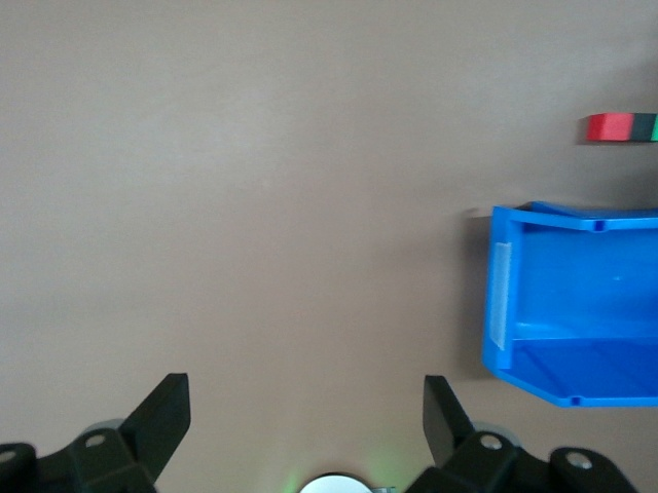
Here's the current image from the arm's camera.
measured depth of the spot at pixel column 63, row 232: 61.4 centimetres
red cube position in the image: column 610, row 125
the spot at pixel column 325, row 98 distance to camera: 55.5 centimetres
